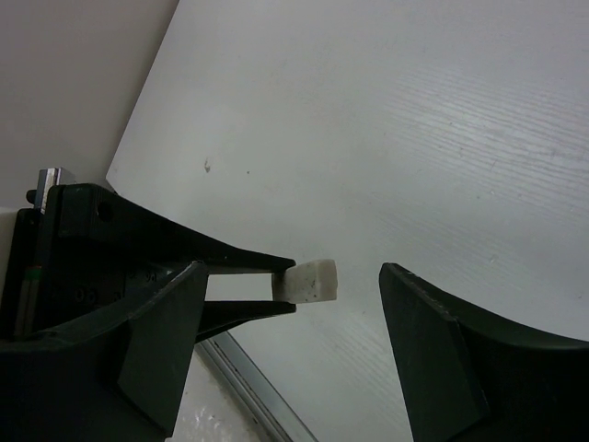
Operator: Do you know how wide the tiny white eraser is? (in mm) A rough figure will do. Number only.
Robot: 19
